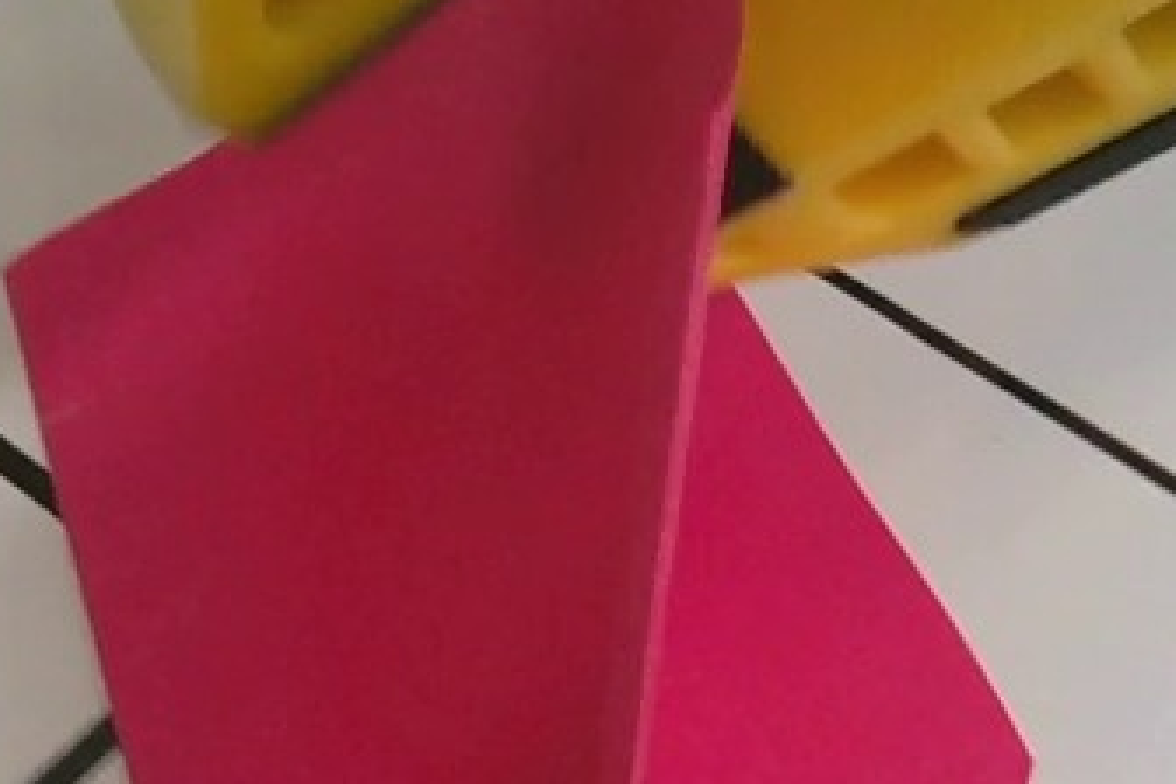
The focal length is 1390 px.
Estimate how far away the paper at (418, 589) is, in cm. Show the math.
Real span: about 9.2 cm
Opposite edges: (107, 680), (837, 468)
Span in pixels = sqrt((837 - 107)^2 + (680 - 468)^2) = 760 px
Depth = focal length * real span / span in pixels = 1390 * 9.2 / 760 = 16.8 cm
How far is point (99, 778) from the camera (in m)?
0.135
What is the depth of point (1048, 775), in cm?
15.7
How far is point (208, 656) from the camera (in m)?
0.144
